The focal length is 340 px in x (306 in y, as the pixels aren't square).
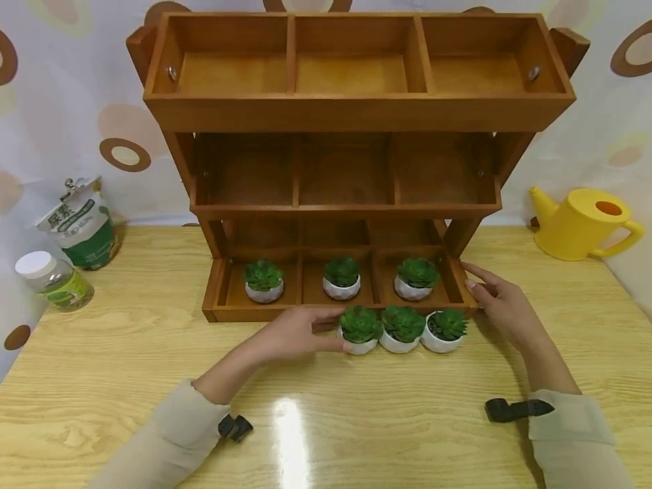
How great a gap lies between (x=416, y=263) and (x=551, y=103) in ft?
1.00

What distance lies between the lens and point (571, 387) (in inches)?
16.12

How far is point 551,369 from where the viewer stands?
416mm

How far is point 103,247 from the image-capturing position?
58.3 cm

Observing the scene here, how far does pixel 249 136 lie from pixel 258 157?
0.118 ft

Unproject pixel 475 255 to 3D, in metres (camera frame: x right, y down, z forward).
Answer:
(0.283, 0.024, 0.646)

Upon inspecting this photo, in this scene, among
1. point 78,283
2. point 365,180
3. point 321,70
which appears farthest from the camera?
point 78,283

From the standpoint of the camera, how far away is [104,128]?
491mm

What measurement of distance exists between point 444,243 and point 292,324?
1.078 ft

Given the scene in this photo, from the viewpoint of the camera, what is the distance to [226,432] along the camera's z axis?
38.2 cm

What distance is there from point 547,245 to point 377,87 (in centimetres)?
50.9

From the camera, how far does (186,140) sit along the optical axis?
0.43m

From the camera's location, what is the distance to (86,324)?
0.53 meters

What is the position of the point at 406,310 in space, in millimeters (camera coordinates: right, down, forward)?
(118, 108, 500)

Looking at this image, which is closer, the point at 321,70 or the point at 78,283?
the point at 321,70

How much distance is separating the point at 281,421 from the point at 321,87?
0.46m

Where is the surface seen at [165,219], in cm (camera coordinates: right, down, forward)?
(-32.6, -5.6, 67.4)

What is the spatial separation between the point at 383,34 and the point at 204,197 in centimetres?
31.8

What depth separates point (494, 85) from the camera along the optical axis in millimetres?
381

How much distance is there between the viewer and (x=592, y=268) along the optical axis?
649 mm

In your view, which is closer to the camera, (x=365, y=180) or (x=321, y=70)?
(x=321, y=70)

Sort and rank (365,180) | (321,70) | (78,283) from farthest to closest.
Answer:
(78,283), (365,180), (321,70)
